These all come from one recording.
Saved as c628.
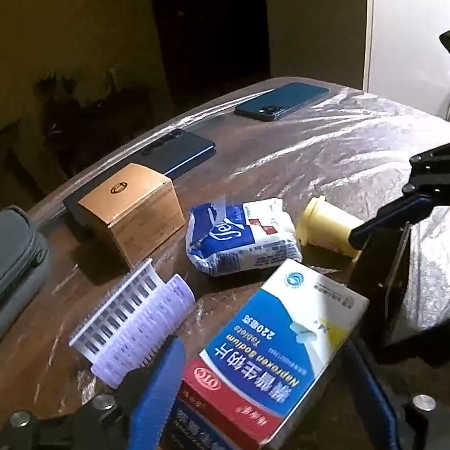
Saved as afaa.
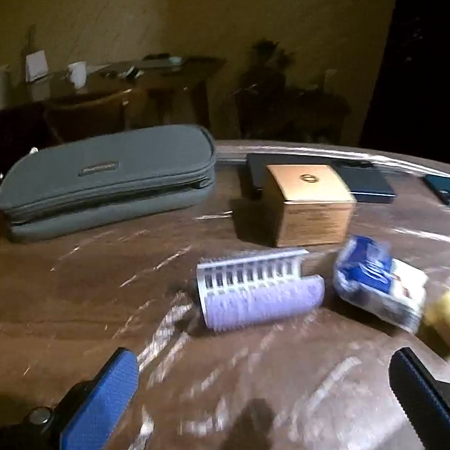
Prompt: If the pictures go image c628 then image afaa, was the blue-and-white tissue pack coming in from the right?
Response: no

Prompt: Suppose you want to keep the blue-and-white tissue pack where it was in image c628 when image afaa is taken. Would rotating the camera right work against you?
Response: no

